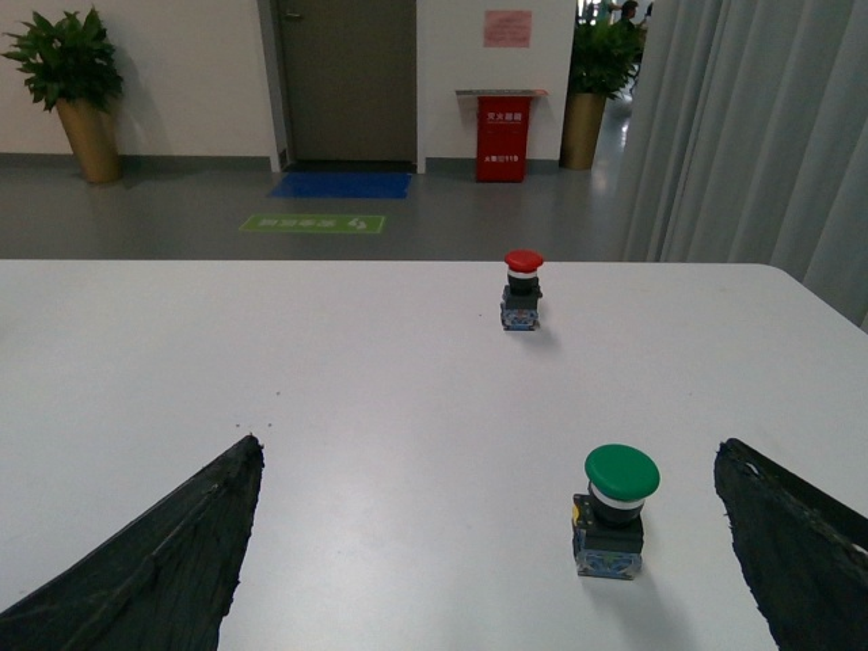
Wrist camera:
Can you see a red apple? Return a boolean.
False

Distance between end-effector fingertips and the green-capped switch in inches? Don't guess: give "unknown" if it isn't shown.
About 7.2 in.

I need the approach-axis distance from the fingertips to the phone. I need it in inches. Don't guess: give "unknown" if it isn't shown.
unknown

